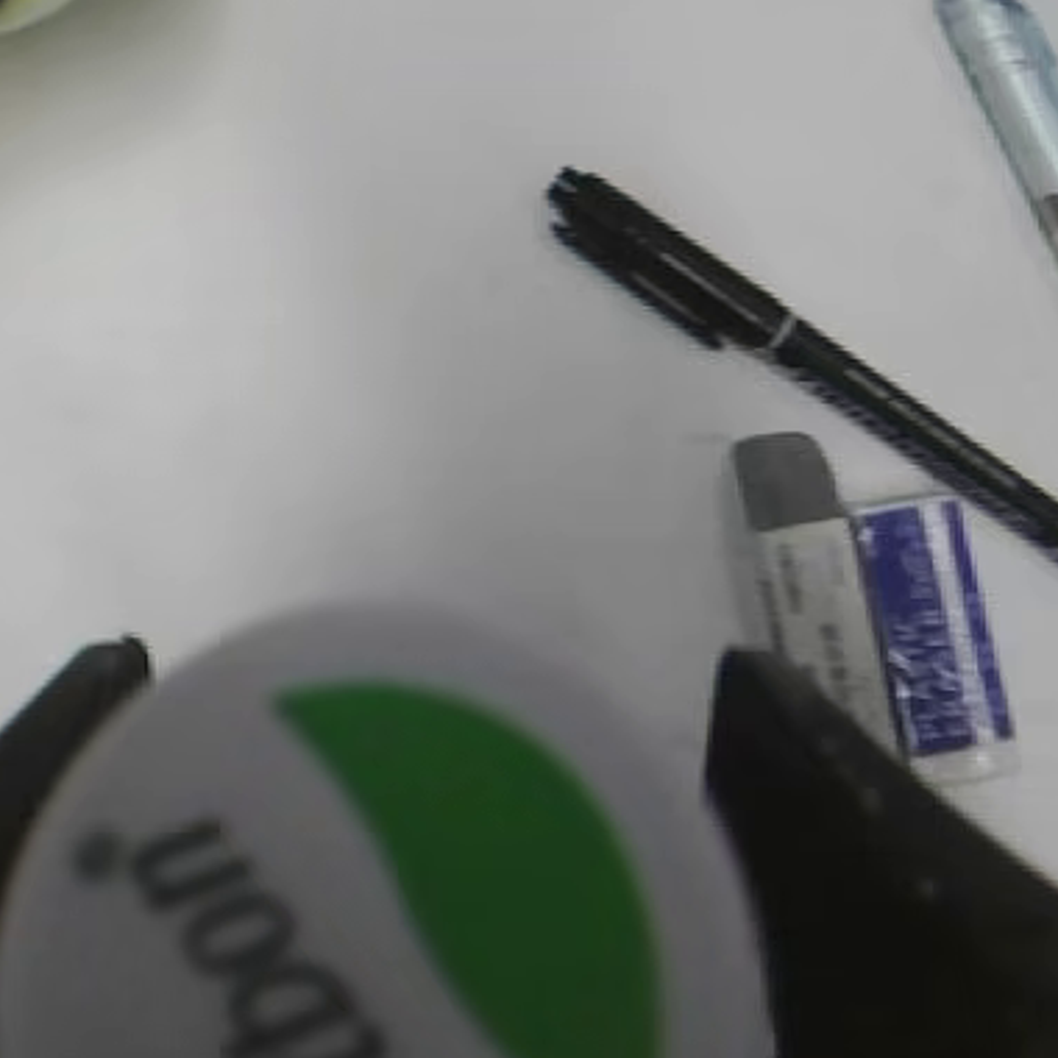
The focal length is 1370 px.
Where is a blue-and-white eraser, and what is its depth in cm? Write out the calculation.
Position in the image: (959, 736)
Endpoints: (903, 501), (968, 780)
Size in pixels = sqrt((968 - 903)^2 + (780 - 501)^2) = 286 px
Physical size: about 5.0 cm
Depth = focal length * physical size / size in pixels = 1370 * 5.0 / 286 = 24.0 cm
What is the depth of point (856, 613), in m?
0.244
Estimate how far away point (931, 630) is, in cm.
24.4
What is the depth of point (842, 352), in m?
0.252
